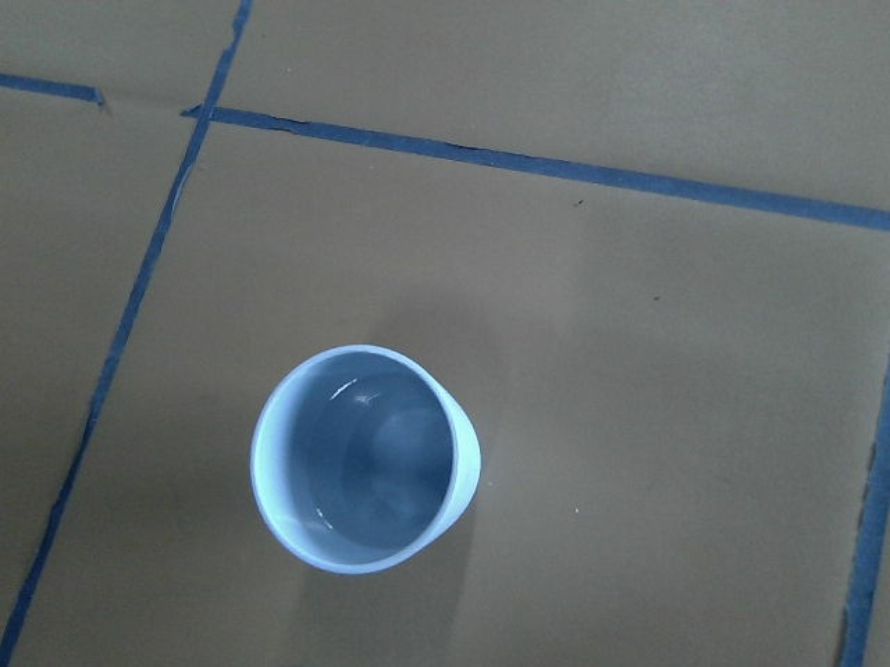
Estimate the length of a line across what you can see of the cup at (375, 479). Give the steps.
Physical size ≈ 7.9 cm
Endpoints: (280, 384), (435, 538)
Size in pixels = √((435 - 280)² + (538 - 384)²) = 218 px
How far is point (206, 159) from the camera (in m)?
0.40
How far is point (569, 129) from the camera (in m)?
0.35
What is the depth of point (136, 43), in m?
0.43
